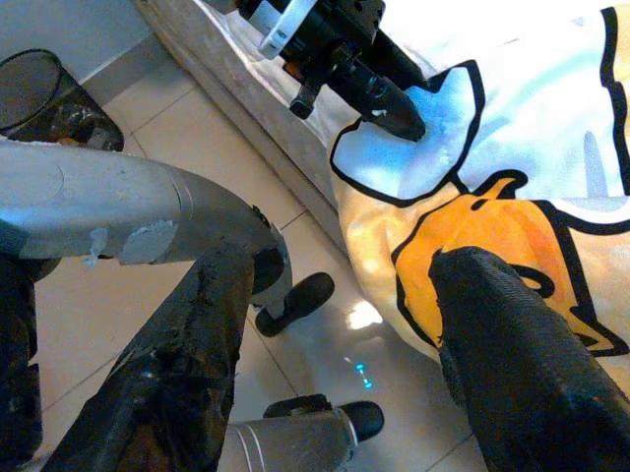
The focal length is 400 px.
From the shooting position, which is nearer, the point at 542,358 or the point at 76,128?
the point at 542,358

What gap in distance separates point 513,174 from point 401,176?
0.228ft

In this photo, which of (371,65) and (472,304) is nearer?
(472,304)

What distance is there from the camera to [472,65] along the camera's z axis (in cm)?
24.6

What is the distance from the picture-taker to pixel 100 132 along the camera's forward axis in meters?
1.07

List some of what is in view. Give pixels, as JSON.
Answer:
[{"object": "dark mesh wastebasket", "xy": [39, 88]}]

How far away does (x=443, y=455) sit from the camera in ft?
2.23

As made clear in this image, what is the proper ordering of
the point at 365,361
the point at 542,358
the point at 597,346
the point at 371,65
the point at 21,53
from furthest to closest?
the point at 21,53
the point at 365,361
the point at 371,65
the point at 597,346
the point at 542,358

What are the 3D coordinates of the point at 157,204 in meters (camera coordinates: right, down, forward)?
(-0.127, -0.024, 0.319)

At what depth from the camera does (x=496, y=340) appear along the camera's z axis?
7.2 cm

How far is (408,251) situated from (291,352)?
61.2cm

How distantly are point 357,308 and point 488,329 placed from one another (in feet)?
2.42

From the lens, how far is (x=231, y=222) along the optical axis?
0.41 meters

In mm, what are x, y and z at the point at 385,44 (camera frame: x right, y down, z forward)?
(43, -116, 243)

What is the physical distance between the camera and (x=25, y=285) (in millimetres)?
272

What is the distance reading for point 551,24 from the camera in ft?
0.82

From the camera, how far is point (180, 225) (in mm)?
342

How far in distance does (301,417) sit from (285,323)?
1.336ft
